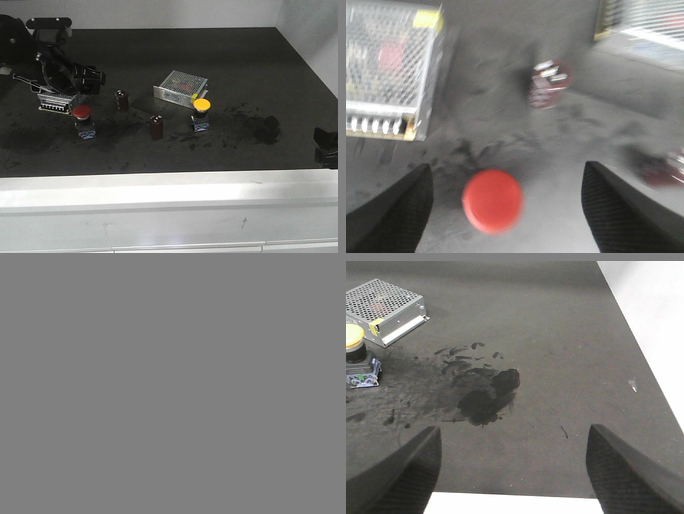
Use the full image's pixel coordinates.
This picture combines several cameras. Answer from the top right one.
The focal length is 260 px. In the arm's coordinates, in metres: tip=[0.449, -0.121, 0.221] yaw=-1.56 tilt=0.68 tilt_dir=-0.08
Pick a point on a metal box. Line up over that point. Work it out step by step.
Metal box: at (393, 68)
Going straight down, the gripper lands at: (501, 184)
Gap right in the picture ≈ -0.098 m
Gap up in the picture ≈ 0.105 m
Picture right, in the arm's axes = (cos(yaw), sin(yaw)) = (cos(-1.56), sin(-1.56)) = (0.011, -1.000)
Picture up, in the arm's axes = (-sin(yaw), cos(yaw)) = (1.000, 0.011)
Move = gap right × picture right + gap up × picture up = -0.098 × (0.011, -1.000) + 0.105 × (1.000, 0.011) = (0.104, 0.099) m
New position = tip + move = (0.449, -0.121) + (0.104, 0.099) = (0.553, -0.022) m
Distance to move = √(0.104² + 0.099²) = 0.144 m
Lined up already (within 0.02 m)? 0.144 ≥ 0.02, so no
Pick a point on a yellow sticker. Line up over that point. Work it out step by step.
Yellow sticker: at (427, 20)
Going straight down, the gripper lands at: (501, 184)
Gap right in the picture ≈ -0.071 m
Gap up in the picture ≈ 0.160 m
Picture right, in the arm's axes = (cos(yaw), sin(yaw)) = (cos(-1.56), sin(-1.56)) = (0.011, -1.000)
Picture up, in the arm's axes = (-sin(yaw), cos(yaw)) = (1.000, 0.011)
Move = gap right × picture right + gap up × picture up = -0.071 × (0.011, -1.000) + 0.160 × (1.000, 0.011) = (0.159, 0.073) m
New position = tip + move = (0.449, -0.121) + (0.159, 0.073) = (0.608, -0.048) m
Distance to move = √(0.159² + 0.073²) = 0.175 m
Lined up already (within 0.02 m)? 0.175 ≥ 0.02, so no
